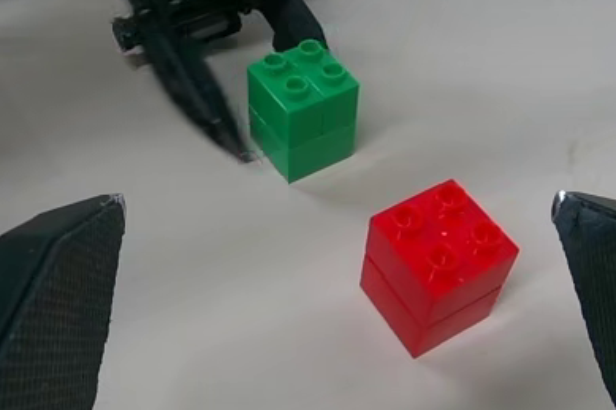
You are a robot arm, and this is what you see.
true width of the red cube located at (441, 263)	46 mm.
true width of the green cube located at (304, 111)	47 mm.
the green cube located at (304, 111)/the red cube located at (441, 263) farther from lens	The green cube.
